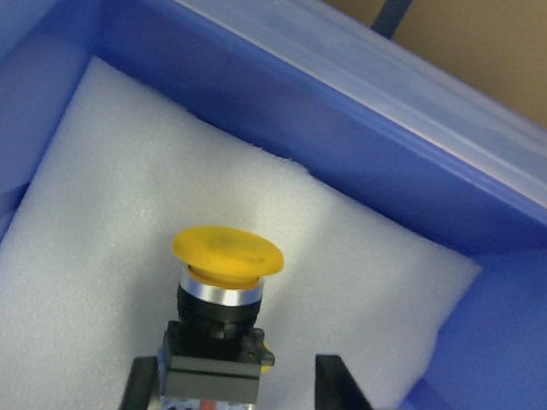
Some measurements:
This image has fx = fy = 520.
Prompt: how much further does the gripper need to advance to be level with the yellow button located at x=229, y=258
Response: 1.1cm

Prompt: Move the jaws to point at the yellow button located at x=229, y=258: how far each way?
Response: left 0.2cm, up 3.7cm

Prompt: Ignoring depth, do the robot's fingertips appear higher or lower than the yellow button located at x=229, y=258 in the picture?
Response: lower

